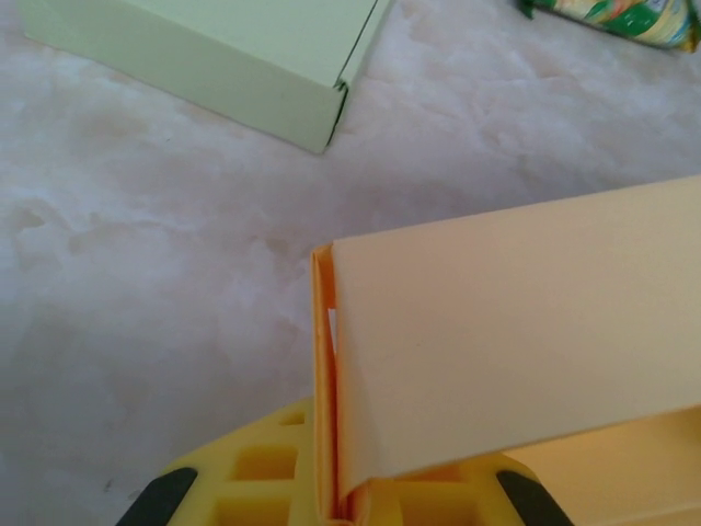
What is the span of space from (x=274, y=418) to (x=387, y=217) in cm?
13.8

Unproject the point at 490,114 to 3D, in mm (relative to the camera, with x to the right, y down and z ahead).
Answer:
(86, -90, 252)

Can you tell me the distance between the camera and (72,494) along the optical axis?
133 millimetres

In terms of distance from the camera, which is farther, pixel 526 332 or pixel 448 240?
pixel 448 240

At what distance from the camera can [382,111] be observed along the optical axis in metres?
0.232

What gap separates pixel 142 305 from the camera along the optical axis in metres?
0.161

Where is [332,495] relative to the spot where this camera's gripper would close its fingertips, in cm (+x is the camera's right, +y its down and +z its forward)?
(-0.2, -0.3, -3.6)

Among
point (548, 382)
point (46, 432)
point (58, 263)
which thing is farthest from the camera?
point (58, 263)

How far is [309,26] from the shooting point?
18.5 centimetres

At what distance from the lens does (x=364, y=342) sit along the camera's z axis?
0.236 feet

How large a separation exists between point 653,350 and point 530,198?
0.182 metres

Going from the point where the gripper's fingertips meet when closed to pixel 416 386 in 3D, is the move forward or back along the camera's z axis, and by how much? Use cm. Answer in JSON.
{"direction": "back", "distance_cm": 2.9}

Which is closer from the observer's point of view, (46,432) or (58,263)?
(46,432)

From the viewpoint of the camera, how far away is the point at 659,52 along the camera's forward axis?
0.330 metres

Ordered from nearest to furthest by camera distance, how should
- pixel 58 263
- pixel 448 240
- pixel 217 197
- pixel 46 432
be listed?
pixel 448 240 → pixel 46 432 → pixel 58 263 → pixel 217 197

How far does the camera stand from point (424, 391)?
0.064 metres

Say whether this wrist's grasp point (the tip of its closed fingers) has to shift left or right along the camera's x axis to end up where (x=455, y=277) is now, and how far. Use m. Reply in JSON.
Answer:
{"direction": "right", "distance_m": 0.020}

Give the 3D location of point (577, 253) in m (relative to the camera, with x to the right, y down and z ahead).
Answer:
(0.046, -0.003, 0.084)

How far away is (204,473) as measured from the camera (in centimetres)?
6.1

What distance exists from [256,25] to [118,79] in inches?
2.87

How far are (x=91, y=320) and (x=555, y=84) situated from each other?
297 mm

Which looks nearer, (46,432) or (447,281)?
(447,281)

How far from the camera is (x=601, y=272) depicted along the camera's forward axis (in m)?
0.079

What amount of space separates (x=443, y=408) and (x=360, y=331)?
0.062ft

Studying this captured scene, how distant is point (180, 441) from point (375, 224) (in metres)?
0.119

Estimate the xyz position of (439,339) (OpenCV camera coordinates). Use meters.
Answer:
(0.016, 0.012, 0.071)

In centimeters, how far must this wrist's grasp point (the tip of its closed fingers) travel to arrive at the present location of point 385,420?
3.5
